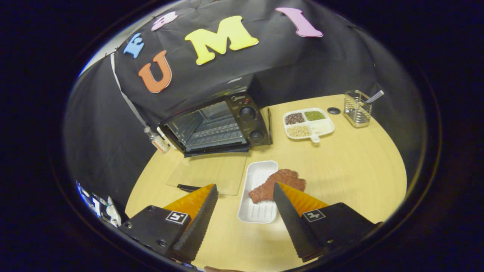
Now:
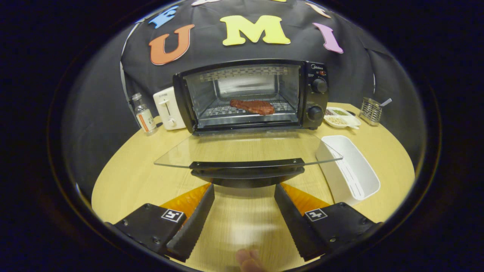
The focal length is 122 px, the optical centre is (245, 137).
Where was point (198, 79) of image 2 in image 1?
[177, 118]
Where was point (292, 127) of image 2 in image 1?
[245, 147]
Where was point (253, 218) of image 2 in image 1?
hidden
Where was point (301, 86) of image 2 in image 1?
[234, 117]
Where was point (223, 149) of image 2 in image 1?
[200, 166]
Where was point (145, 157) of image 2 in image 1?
[163, 171]
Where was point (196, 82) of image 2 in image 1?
[177, 120]
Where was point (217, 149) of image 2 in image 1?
[197, 165]
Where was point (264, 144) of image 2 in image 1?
[222, 162]
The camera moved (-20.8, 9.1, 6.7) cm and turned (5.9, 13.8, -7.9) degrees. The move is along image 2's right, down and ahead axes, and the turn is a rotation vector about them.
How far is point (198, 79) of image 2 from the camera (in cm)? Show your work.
In image 1: (177, 118)
Lens distortion: too large to triangulate
Depth ≈ 28.0 cm
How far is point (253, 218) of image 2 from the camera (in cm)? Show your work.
In image 1: hidden, so can't triangulate
Depth ≈ 12.6 cm
